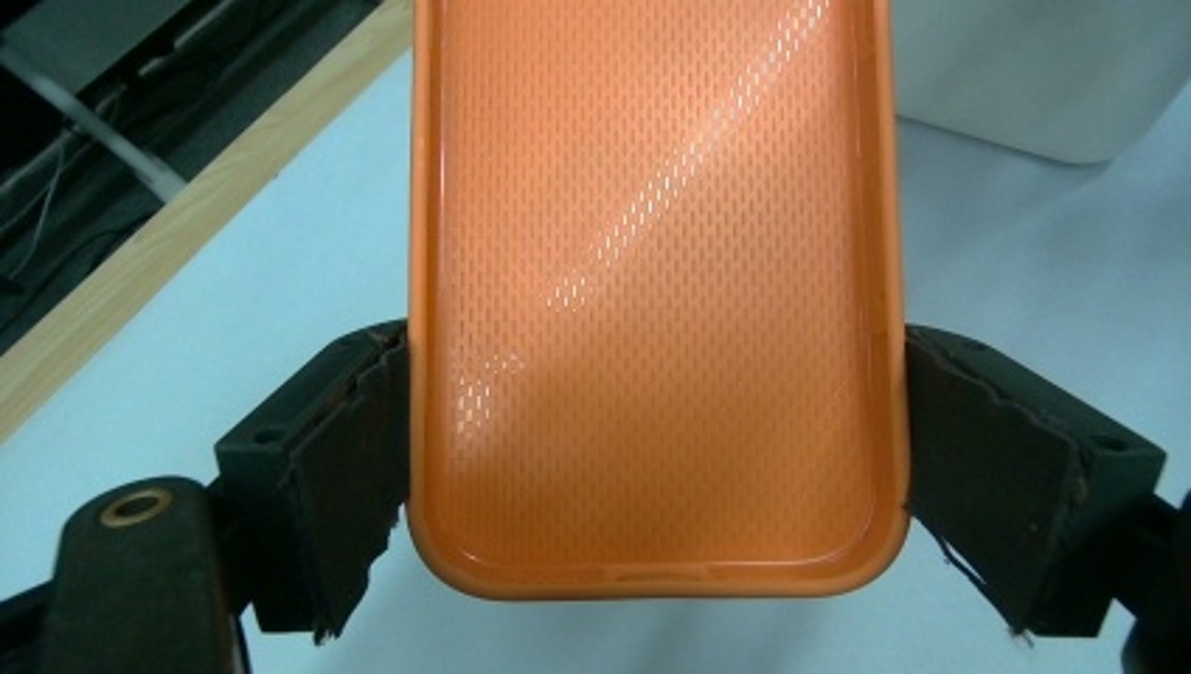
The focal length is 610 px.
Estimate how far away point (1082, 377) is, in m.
0.201
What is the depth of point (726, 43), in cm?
9.7
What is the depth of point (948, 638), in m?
0.177
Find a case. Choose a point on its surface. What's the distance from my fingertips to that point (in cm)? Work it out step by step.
Where the fingertips would meet: pixel (647, 377), depth ≈ 11.4 cm
Case: pixel (653, 282), depth ≈ 9.3 cm
Forward = object depth − fingertip depth = 9.3 − 11.4 = -2.1 cm
Right of the fingertips ≈ -0.1 cm
Down from the fingertips ≈ -1.6 cm
Distance = √(forward² + right² + down²) = √((-2.1)² + (-0.1)² + (-1.6)²) = 2.6 cm
